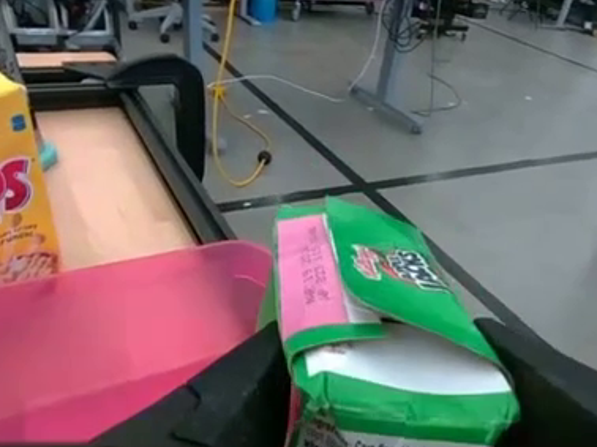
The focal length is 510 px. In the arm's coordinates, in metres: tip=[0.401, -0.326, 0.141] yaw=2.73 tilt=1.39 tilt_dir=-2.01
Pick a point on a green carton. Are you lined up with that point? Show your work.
Green carton: pixel (376, 345)
Going straight down, the gripper lands at: (379, 340)
Error right in the picture ≈ -0.005 m
Error up in the picture ≈ -0.019 m
Picture right, in the arm's axes = (cos(yaw), sin(yaw)) = (cos(2.73), sin(2.73)) = (-0.916, 0.400)
Picture up, in the arm's axes = (-sin(yaw), cos(yaw)) = (-0.400, -0.916)
Move = error right * picture right + error up * picture up = -0.005 * (-0.916, 0.400) + (-0.019) * (-0.400, -0.916) = (0.012, 0.015) m
New position = tip + move = (0.401, -0.326) + (0.012, 0.015) = (0.413, -0.311) m
Length of the move = sqrt(0.012^2 + 0.015^2) = 0.019 m
Lined up (within 0.02 m)? 0.019 < 0.02, so yes
